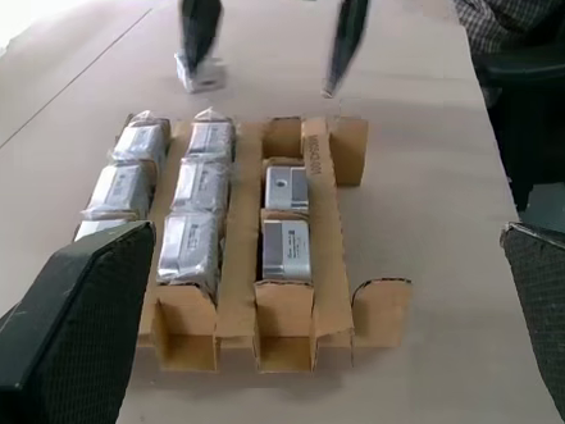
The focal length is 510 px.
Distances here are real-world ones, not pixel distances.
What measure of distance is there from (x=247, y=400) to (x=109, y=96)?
32.9cm

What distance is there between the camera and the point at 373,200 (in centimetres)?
32.9

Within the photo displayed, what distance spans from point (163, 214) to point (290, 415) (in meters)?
0.125

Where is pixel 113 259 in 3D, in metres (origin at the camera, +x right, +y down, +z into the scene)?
(-0.027, 0.008, 0.080)

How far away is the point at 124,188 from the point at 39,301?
217mm

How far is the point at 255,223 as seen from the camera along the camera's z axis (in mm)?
266

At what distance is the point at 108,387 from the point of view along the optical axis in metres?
0.075

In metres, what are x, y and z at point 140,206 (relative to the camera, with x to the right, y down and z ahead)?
(-0.076, -0.003, 0.272)

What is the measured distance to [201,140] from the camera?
309mm

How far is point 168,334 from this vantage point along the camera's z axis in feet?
0.768

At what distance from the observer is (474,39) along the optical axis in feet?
2.964

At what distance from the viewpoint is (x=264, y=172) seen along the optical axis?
296mm

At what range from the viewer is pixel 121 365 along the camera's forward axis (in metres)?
0.081

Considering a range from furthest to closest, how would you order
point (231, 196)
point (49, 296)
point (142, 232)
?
point (231, 196) → point (142, 232) → point (49, 296)

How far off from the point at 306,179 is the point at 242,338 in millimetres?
102

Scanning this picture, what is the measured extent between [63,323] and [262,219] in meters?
0.193

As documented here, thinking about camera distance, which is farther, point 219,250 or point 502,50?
point 502,50

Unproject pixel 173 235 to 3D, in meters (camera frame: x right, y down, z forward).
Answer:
(-0.051, 0.011, 0.239)

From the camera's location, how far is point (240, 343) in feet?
0.797

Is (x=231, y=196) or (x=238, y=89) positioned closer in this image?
(x=231, y=196)

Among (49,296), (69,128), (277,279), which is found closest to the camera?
(49,296)

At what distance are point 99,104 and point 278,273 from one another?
298mm

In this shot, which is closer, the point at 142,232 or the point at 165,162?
the point at 142,232
